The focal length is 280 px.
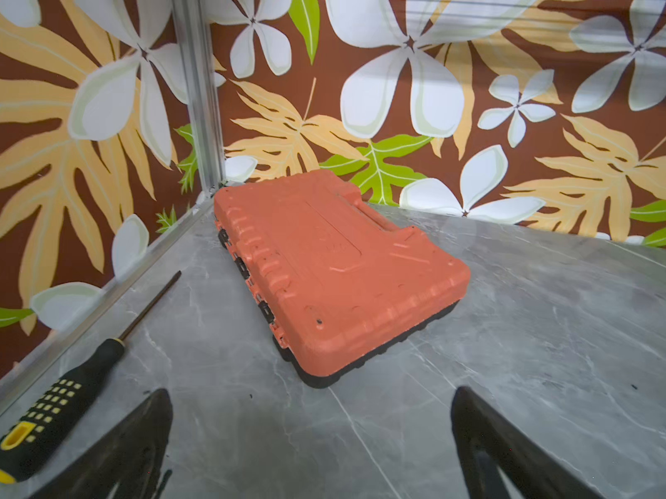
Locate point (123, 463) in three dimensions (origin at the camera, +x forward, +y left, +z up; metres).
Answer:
(0.068, 0.054, -0.051)

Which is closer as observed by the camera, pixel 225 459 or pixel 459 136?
pixel 225 459

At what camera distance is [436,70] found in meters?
0.414

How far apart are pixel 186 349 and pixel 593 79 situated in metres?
0.580

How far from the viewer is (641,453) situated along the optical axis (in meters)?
0.230

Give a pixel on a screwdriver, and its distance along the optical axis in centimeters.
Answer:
(55, 402), 17.4 centimeters

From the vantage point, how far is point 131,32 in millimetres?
315

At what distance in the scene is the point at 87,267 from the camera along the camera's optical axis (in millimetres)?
308

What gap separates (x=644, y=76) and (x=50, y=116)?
685 millimetres

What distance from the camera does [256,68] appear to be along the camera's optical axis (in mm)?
439

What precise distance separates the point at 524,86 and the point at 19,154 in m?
0.588

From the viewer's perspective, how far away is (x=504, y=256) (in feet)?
1.346

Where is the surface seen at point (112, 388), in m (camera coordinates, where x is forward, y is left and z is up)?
(0.210, 0.176, -0.103)

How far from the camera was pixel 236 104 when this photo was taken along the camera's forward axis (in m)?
0.472

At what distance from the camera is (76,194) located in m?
0.279

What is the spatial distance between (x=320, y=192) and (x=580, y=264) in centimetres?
36.8

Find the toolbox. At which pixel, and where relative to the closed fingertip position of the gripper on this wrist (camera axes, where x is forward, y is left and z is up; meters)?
(337, 276), offset (0.158, -0.011, 0.027)

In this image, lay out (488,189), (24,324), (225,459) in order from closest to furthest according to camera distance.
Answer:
(225,459)
(24,324)
(488,189)

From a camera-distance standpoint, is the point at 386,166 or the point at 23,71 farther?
the point at 386,166
